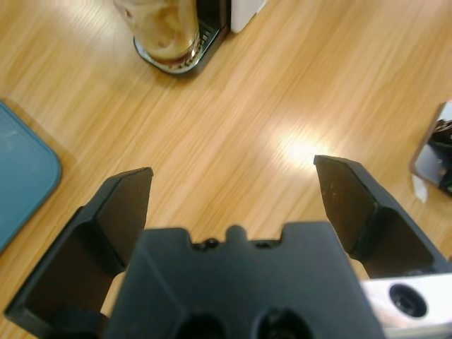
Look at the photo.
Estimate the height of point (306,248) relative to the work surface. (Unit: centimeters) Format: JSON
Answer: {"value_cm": 20.5}
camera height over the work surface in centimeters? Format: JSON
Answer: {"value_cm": 25.6}
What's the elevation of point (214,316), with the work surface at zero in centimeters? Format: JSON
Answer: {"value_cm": 21.5}
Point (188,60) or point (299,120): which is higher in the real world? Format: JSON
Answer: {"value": "point (188,60)"}
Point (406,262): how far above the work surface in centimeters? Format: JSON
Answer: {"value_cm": 19.1}
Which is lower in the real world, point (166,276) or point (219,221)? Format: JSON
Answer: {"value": "point (219,221)"}
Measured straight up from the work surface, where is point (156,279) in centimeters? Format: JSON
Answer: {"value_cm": 20.8}
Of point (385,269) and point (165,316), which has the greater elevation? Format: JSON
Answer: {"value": "point (165,316)"}
